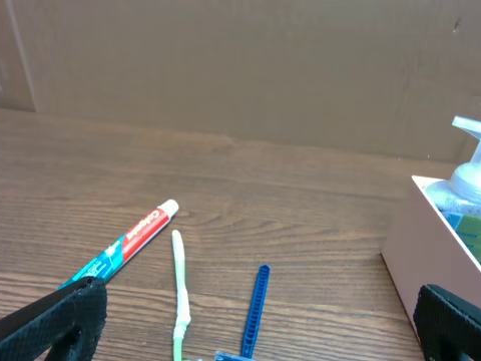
Query: Relative to the hand, does the bottle fall on the left or right?
Result: right
Query: What's the remaining forward stroke to the bottle? Give it in inches. Just the number.
Result: 6.8
